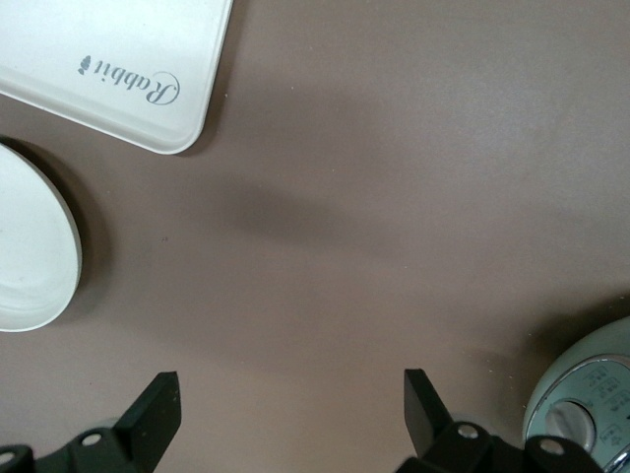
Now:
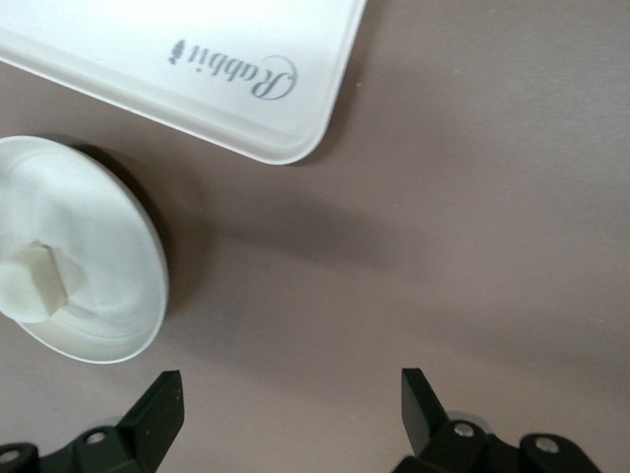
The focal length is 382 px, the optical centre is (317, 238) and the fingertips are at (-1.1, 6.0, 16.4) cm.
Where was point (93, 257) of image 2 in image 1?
[12, 237]
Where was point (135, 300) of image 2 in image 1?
[51, 274]
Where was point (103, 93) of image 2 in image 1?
[22, 95]
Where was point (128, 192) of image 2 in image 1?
[45, 179]
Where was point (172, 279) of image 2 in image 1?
[85, 254]
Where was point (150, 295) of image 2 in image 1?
[64, 268]
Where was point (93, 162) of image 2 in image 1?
[13, 153]
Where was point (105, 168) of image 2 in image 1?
[25, 158]
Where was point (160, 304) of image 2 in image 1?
[74, 277]
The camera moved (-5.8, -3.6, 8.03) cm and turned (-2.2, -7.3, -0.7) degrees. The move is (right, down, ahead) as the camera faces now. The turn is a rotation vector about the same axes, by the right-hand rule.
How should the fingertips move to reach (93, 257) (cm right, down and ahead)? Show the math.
Match in image 1: (12, 237)
Lens distortion: small
With the camera's turn undone = (12, 237) rotated by (2.2, 7.3, 0.7) degrees = (85, 220)
Parallax in y = 220 - 257 = -37 px
Pixels from centre = 220 - 238 = -18 px
Depth = (focal length · move down - pixels from centre · move ahead) / parallax = (382 · (-3.6) - (-18) · 8.03) / (-37) = (-1375.2 - (-144.54)) / (-37) = -1230.66 / (-37) = 33.3 cm
Right of the camera ≈ -19.8 cm
Down from the camera ≈ 1.7 cm
Offset = (right, down, depth) - fingertips = (-19.8, 1.7, 33.3) - (-1.1, 6.0, 16.4) = (-18.7, -4.3, 16.9) cm
If I closed now, would that point be between the fingertips? no
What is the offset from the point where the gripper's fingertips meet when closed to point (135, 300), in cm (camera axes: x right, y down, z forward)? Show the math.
Match in image 1: (51, 274)
Lens distortion: small
With the camera's turn undone = (51, 274) rotated by (2.2, 7.3, 0.7) degrees = (118, 254)
Parallax in y = 254 - 300 = -46 px
Pixels from centre = 254 - 238 = 16 px
Depth = (focal length · move down - pixels from centre · move ahead) / parallax = (382 · (-3.6) - 16 · 8.03) / (-46) = (-1375.2 - 128.48) / (-46) = -1503.68 / (-46) = 32.7 cm
Right of the camera ≈ -15.8 cm
Down from the camera ≈ 5.4 cm
Offset = (right, down, depth) - fingertips = (-15.8, 5.4, 32.7) - (-1.1, 6.0, 16.4) = (-14.7, -0.6, 16.3) cm
If I closed now, would that point be between the fingertips? no
